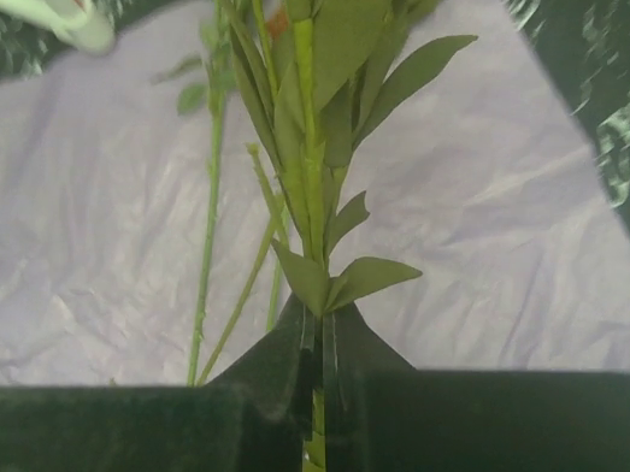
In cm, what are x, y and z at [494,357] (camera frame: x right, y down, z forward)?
(13.4, 9.0, 38.6)

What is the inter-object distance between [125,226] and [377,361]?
0.394 metres

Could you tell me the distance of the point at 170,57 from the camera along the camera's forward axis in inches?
18.19

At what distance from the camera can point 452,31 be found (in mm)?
424

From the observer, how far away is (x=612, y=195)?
0.393 metres

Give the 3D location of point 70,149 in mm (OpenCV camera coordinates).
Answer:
(-215, -76, 462)

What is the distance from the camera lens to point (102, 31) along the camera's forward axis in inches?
17.56

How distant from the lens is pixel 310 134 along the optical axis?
0.111 meters

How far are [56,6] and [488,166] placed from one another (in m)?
0.360

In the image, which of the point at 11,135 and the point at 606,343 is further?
the point at 11,135

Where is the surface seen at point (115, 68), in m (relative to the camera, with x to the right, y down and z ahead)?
(-0.179, -0.151, 0.468)

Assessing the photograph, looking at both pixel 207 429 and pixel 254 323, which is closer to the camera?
pixel 207 429

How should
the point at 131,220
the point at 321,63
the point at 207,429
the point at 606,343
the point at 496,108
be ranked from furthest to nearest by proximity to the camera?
the point at 131,220, the point at 496,108, the point at 606,343, the point at 321,63, the point at 207,429

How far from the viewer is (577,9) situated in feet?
1.367

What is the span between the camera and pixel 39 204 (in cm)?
46.0

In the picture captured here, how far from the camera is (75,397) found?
3.4 centimetres

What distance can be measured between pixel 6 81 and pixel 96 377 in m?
0.285

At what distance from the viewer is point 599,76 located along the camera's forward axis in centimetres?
40.6

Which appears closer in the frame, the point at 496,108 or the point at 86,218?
the point at 496,108

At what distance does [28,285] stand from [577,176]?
1.500ft

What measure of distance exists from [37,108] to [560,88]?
17.76 inches

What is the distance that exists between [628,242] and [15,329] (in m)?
0.497

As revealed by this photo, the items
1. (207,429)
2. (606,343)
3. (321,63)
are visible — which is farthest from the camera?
(606,343)
